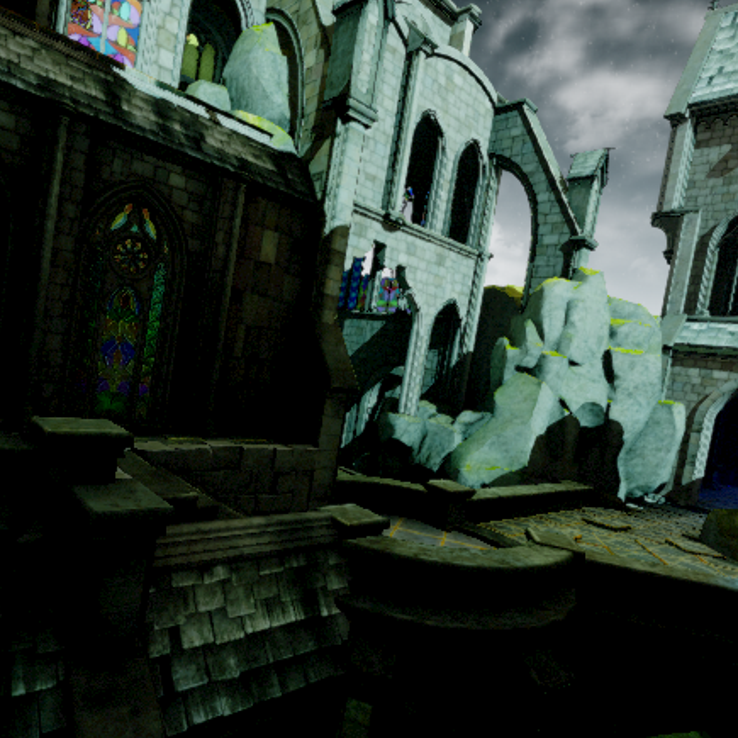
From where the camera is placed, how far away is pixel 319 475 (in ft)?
41.4

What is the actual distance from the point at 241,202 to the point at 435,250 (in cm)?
1198

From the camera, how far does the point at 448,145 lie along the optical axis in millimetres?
22621

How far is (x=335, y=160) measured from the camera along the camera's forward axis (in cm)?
1306

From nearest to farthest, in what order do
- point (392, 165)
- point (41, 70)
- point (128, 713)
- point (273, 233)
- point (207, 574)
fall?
point (128, 713), point (207, 574), point (41, 70), point (273, 233), point (392, 165)

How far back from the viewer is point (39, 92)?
359 inches

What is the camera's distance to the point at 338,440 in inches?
507

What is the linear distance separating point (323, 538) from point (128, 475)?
314 centimetres

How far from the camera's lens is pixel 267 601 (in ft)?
24.4

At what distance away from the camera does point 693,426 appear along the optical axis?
21.8m

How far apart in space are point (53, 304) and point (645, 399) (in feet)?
61.9

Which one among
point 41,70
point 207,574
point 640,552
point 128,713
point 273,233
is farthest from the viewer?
point 640,552

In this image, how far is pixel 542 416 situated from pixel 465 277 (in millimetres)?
7628

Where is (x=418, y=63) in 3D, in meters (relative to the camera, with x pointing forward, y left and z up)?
(20.01, -1.71, 10.93)

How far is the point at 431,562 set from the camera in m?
8.37

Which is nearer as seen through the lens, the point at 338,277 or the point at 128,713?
the point at 128,713

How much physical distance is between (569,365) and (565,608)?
40.1ft

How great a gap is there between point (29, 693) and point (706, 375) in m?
23.5

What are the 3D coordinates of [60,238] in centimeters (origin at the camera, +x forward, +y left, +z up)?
(944, 550, 231)

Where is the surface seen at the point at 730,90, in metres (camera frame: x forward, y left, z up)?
(22.72, -14.25, 10.98)

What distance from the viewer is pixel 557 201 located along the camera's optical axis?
71.5 ft

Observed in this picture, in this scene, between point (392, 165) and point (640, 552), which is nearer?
point (640, 552)
